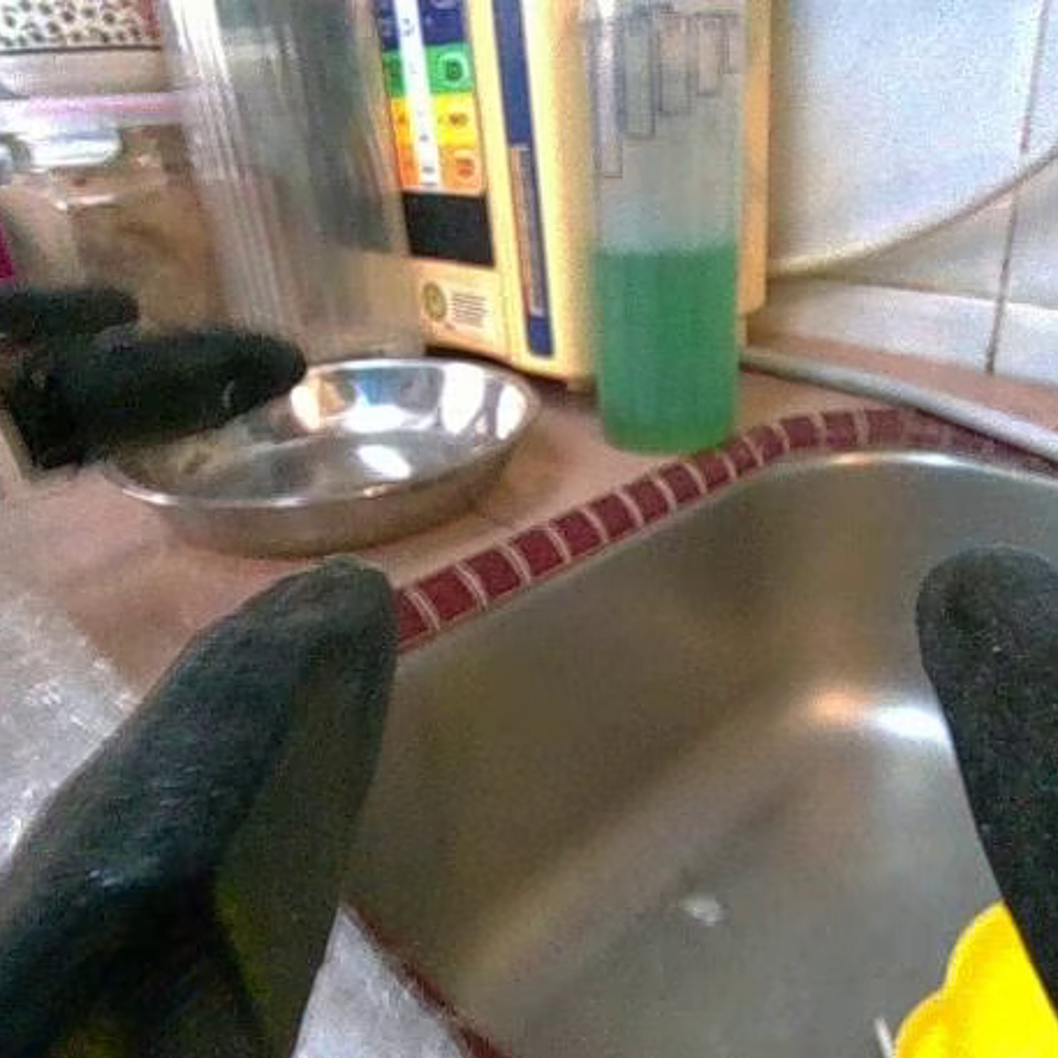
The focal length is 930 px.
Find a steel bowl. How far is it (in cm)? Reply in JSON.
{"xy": [380, 450], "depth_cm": 40.6}
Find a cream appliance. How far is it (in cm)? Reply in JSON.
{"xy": [482, 75], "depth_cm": 38.2}
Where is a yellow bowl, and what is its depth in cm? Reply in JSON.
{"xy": [971, 1052], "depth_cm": 26.6}
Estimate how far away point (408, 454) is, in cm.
40.1
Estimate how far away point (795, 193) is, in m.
0.50
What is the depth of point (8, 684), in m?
0.23
